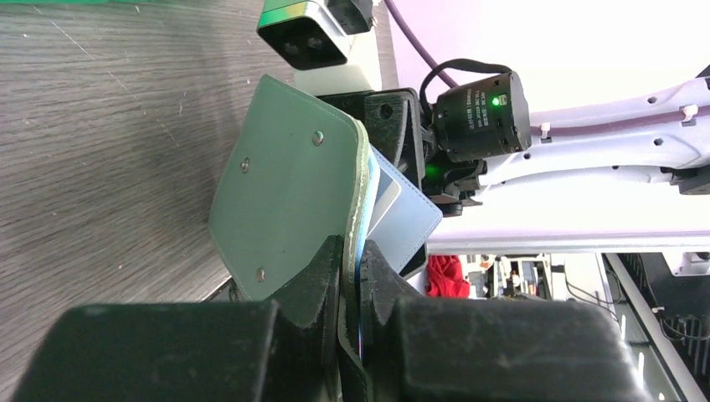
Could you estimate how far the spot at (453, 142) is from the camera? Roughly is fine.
Roughly 259 millimeters.
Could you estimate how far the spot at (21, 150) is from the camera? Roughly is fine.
Roughly 146 millimeters.
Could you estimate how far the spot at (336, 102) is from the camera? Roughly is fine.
Roughly 208 millimeters.
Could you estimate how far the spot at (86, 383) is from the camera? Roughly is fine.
Roughly 29 millimeters.
